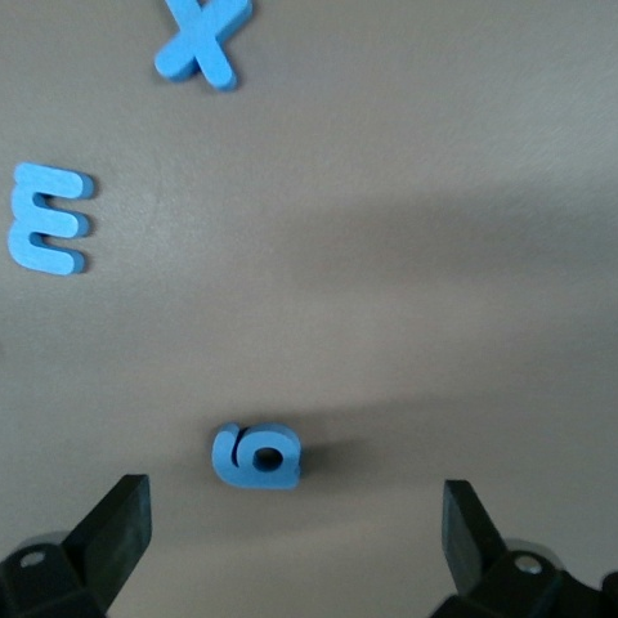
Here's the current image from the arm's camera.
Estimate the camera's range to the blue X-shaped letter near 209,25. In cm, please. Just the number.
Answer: 16.3
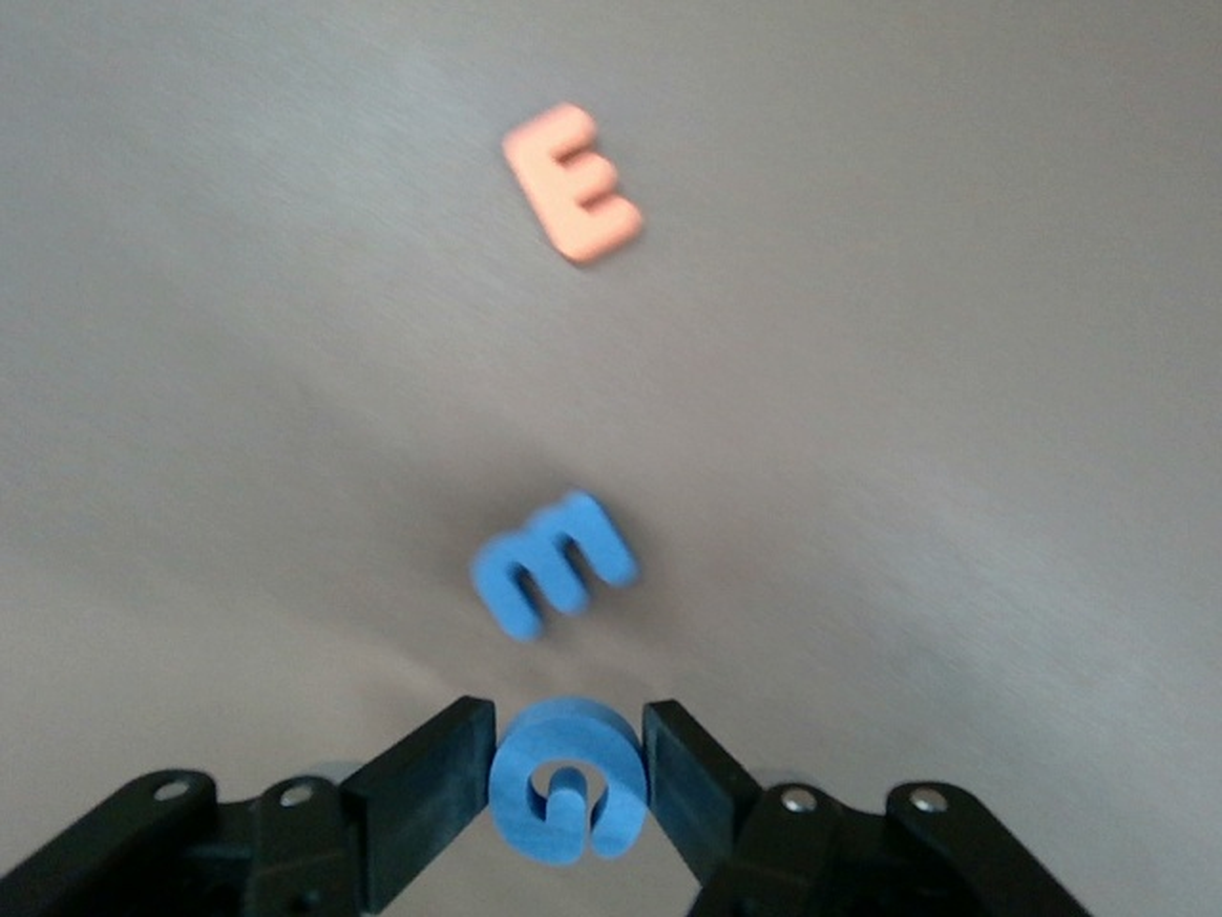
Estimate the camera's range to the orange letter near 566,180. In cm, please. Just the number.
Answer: 17.3
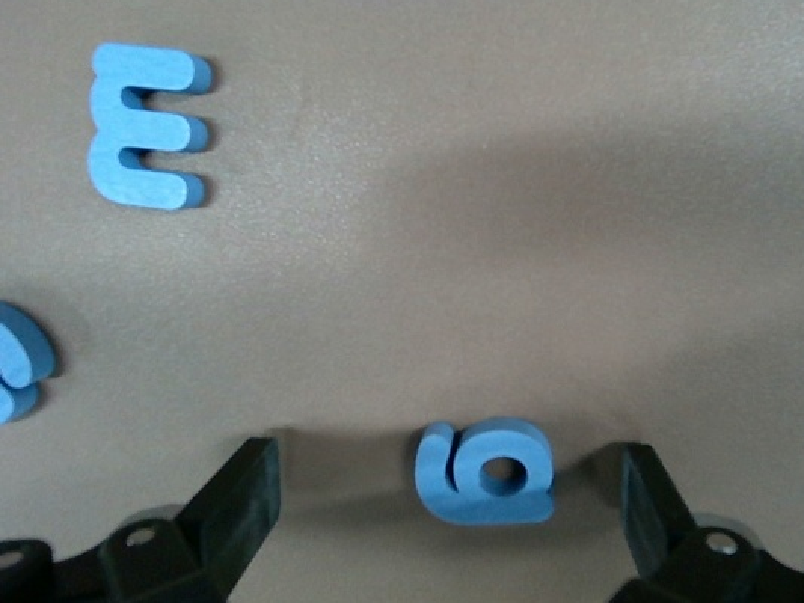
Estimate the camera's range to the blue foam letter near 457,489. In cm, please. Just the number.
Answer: 14.1
